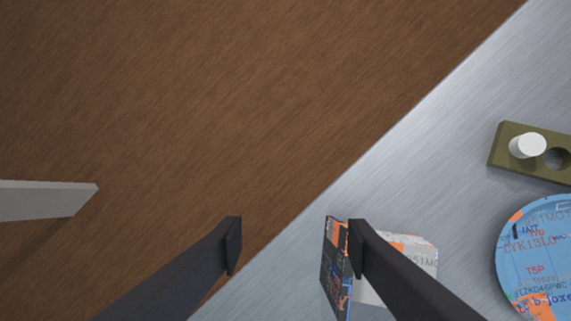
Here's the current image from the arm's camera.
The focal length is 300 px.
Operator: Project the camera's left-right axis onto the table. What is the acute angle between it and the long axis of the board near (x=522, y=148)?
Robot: 18 deg
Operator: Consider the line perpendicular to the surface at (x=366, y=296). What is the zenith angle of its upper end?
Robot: 0 deg
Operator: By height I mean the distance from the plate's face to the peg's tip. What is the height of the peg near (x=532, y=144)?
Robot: 19 mm
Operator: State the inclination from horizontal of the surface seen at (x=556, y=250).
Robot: 0 deg
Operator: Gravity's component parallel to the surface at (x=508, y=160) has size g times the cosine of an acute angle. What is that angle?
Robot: 90 deg
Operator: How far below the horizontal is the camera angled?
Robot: 75 deg
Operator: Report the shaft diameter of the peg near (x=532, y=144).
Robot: 22 mm
